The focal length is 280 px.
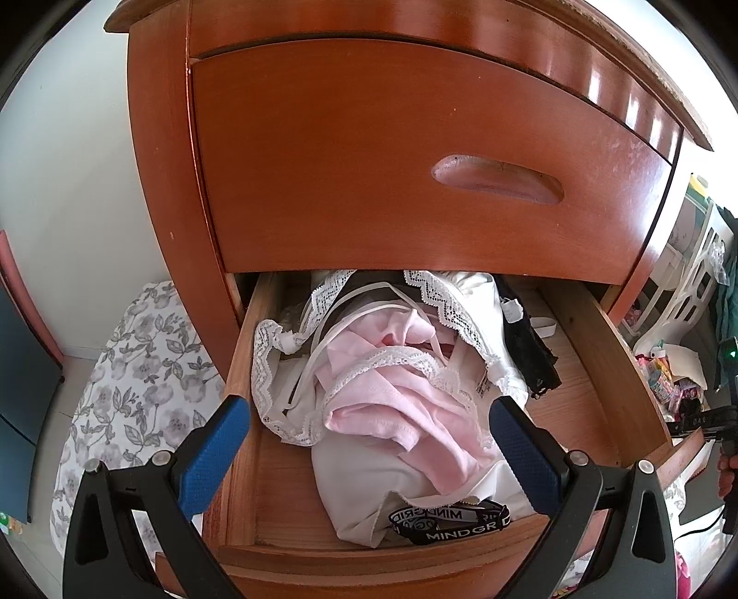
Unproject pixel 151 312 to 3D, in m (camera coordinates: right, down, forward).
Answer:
(-0.503, -0.006, 0.514)

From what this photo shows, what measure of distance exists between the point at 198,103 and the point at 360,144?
97 millimetres

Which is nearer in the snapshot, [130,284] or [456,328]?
[456,328]

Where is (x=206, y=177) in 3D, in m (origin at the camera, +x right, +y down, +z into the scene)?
(-0.096, -0.082, 0.134)

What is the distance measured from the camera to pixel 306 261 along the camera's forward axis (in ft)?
0.60

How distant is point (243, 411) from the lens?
3.94 inches

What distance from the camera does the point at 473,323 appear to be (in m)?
0.17

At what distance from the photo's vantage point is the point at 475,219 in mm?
166

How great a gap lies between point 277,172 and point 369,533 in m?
0.21

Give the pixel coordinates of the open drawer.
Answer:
[613, 360]

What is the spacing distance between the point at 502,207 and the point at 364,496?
0.667 ft

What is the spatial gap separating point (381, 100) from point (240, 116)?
7.6cm

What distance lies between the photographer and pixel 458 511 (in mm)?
123

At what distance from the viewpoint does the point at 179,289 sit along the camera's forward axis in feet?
0.60

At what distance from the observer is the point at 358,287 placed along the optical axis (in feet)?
0.70

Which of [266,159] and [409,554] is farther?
[266,159]

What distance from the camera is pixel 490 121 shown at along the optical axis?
12.1 centimetres
